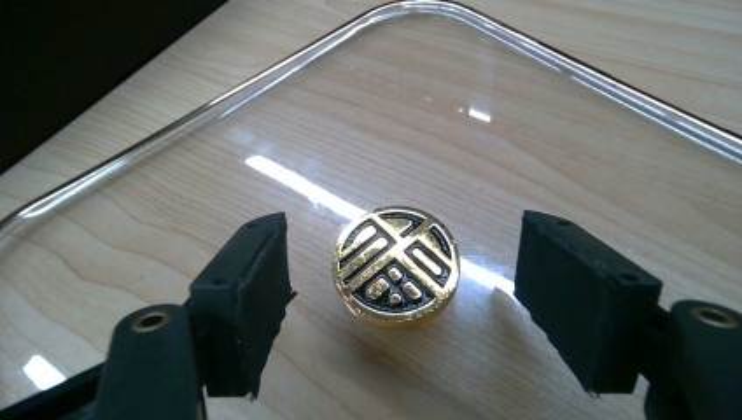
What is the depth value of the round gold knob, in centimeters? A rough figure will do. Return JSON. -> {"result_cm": 10}
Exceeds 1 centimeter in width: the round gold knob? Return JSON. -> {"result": true}
